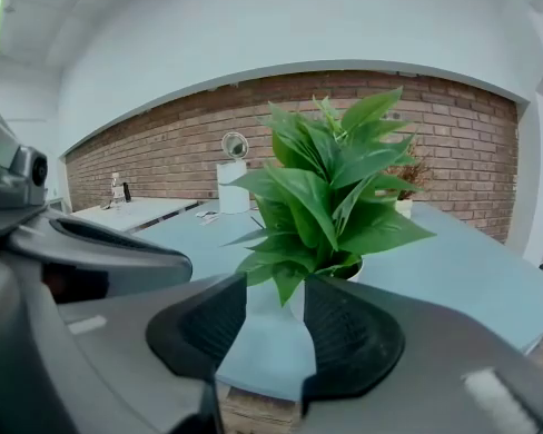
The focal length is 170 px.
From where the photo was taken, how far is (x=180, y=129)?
913 millimetres

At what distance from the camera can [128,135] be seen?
1051 mm

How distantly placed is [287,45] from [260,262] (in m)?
0.873

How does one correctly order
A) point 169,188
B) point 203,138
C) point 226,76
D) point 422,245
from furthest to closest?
point 169,188, point 203,138, point 226,76, point 422,245

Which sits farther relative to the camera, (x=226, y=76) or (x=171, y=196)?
(x=171, y=196)

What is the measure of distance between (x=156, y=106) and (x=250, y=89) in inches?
27.15

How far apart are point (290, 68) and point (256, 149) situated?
1.438ft

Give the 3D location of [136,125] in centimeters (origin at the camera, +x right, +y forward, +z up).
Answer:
(-108.4, 100.0, 69.0)

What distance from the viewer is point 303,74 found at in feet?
2.130

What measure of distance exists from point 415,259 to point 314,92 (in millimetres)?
803

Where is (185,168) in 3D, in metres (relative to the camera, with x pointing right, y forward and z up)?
(-0.562, 0.991, 0.302)

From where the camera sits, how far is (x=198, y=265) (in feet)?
1.194

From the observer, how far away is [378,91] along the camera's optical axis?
1.935ft

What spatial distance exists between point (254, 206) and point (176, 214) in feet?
1.537

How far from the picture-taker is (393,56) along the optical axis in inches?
16.62

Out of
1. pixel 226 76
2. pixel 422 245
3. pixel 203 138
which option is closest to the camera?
pixel 422 245

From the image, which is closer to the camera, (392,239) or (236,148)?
(392,239)

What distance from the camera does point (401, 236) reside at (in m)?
0.112

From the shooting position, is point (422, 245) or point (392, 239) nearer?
point (392, 239)

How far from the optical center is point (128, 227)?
59.8 centimetres

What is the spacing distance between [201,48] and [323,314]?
1135 millimetres

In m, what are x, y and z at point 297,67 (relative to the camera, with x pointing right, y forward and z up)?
(0.117, 0.577, 0.669)

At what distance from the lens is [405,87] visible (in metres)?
0.540
